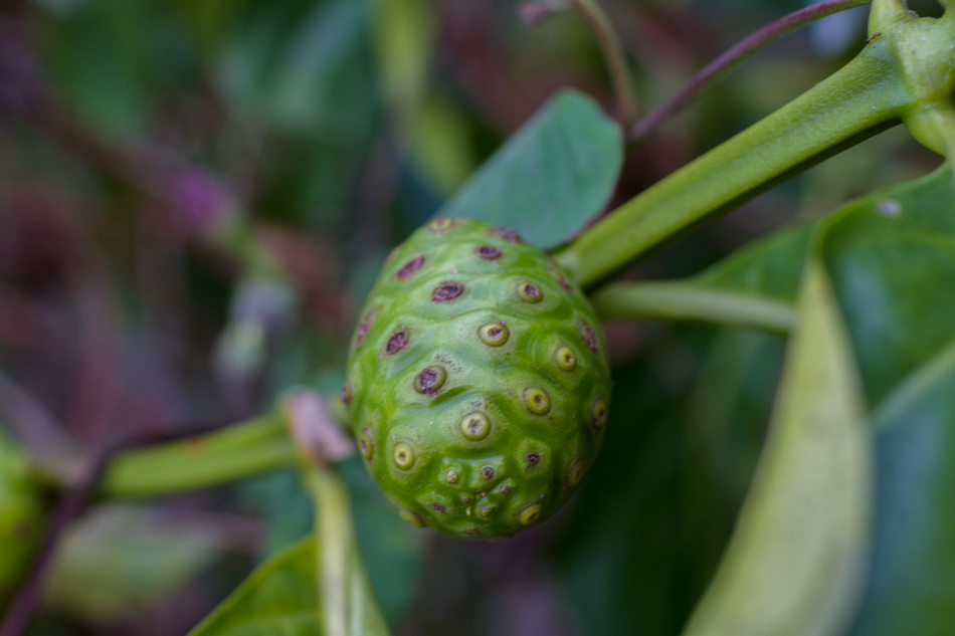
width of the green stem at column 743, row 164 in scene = 0.9cm
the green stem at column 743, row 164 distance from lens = 16.6cm
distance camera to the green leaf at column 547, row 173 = 21.3cm
